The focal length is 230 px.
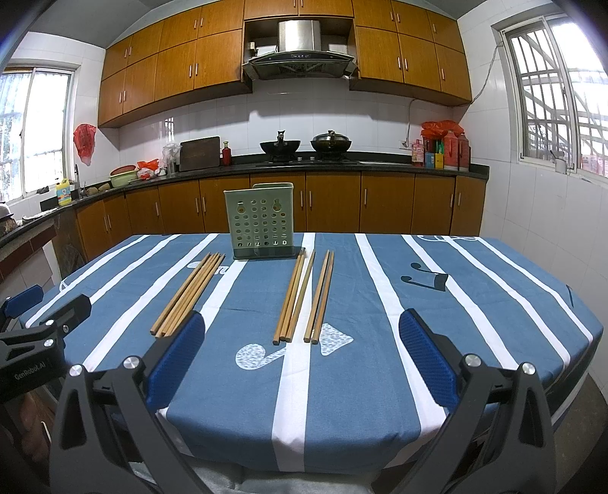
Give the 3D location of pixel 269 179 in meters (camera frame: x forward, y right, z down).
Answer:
(1.252, -0.185, -0.406)

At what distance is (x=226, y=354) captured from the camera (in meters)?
0.221

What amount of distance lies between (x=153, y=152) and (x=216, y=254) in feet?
5.503

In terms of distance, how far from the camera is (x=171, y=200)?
4.176 ft

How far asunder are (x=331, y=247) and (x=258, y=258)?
14.9 centimetres

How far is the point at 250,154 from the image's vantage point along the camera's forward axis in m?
1.553

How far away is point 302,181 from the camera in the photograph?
1.245 metres

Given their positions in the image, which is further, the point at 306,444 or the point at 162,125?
the point at 162,125

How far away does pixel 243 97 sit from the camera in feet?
4.534

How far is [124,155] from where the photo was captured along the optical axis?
1.440 metres

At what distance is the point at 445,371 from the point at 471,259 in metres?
0.465

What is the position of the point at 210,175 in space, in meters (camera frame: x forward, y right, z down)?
(1.234, -0.538, -0.448)

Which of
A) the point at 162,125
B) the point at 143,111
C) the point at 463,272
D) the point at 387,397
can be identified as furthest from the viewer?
the point at 162,125

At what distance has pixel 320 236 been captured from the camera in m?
0.534

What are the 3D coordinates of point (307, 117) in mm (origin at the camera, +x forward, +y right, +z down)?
(1446, 34, -942)

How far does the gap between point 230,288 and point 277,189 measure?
0.600 ft

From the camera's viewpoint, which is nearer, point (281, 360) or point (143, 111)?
point (281, 360)

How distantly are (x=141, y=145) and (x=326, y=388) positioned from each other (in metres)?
2.106

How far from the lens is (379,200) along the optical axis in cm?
124.7

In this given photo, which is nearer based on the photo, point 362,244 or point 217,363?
point 217,363

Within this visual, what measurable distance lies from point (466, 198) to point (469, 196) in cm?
2.3

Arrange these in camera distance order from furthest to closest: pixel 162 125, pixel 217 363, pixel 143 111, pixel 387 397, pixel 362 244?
pixel 162 125, pixel 143 111, pixel 362 244, pixel 217 363, pixel 387 397

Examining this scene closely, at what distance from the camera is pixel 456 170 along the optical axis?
1.139 meters
